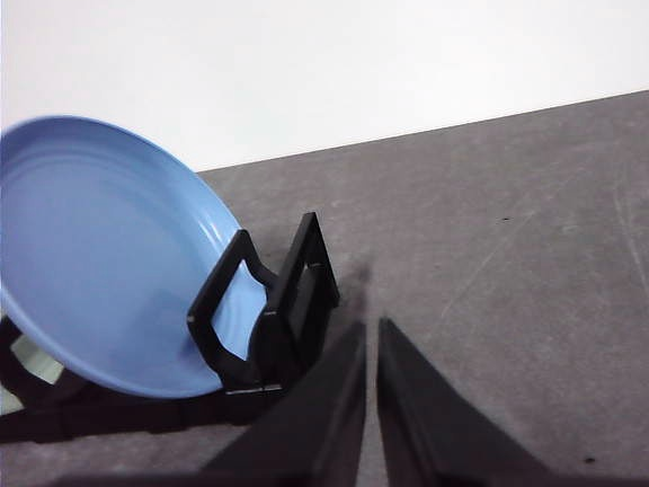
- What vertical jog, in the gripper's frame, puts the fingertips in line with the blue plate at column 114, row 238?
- Down: 6.5 centimeters.
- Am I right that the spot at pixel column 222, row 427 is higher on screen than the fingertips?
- No.
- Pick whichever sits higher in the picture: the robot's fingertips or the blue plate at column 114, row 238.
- The blue plate at column 114, row 238.
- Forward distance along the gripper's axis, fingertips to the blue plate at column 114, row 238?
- 20.6 centimeters.
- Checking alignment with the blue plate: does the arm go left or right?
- Left.
